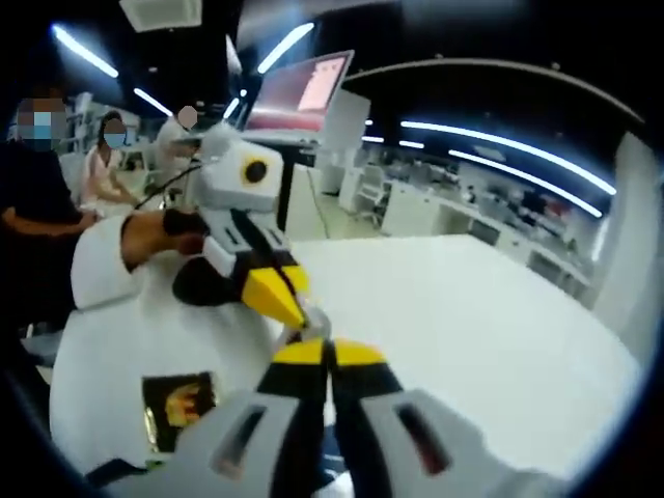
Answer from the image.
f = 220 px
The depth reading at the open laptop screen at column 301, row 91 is 429 mm.
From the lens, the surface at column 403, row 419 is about 50 mm away.
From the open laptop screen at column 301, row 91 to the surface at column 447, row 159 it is 5191 mm.
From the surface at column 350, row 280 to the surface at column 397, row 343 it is 127 mm.
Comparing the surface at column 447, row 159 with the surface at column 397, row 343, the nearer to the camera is the surface at column 397, row 343.
